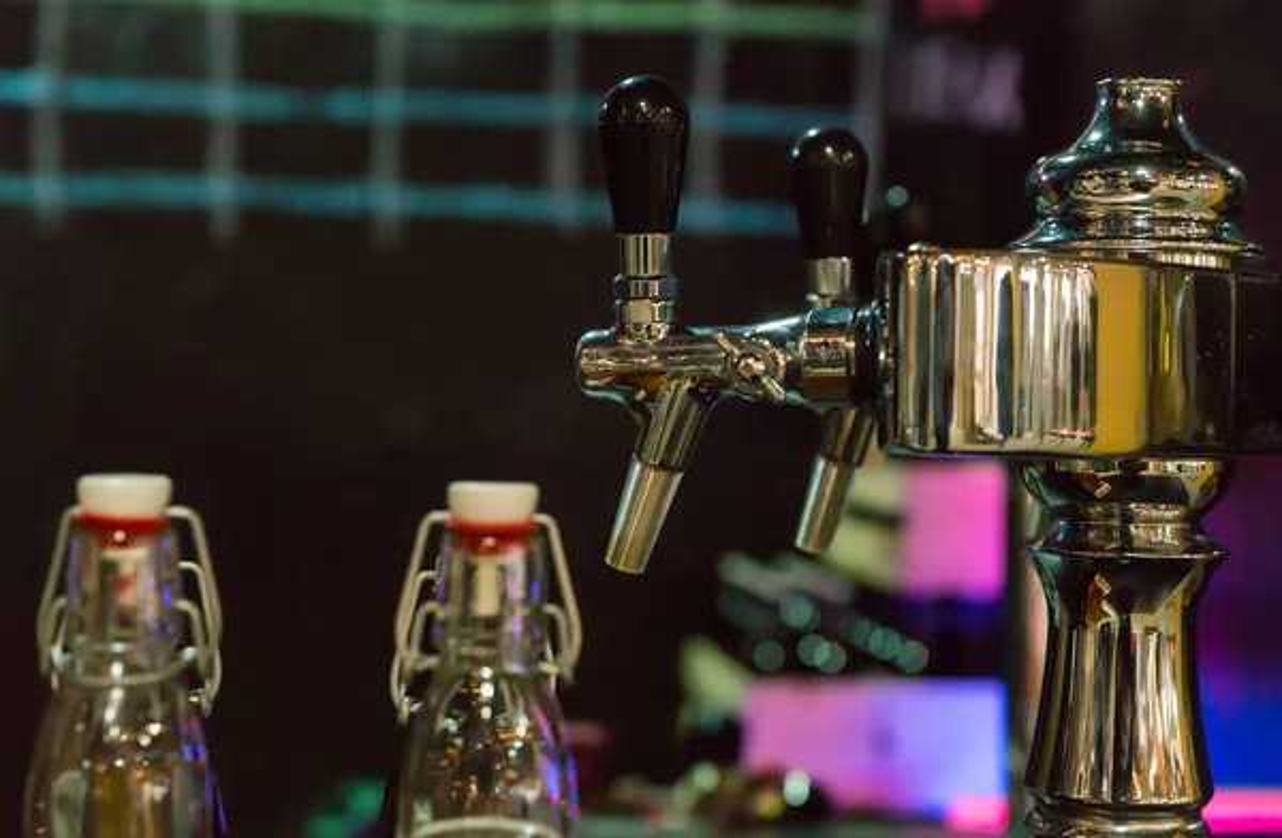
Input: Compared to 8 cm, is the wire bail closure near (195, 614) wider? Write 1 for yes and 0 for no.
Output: 0
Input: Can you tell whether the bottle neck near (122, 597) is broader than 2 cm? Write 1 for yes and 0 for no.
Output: 1
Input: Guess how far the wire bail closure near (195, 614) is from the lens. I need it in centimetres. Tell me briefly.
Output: Looks like 73.9 cm.
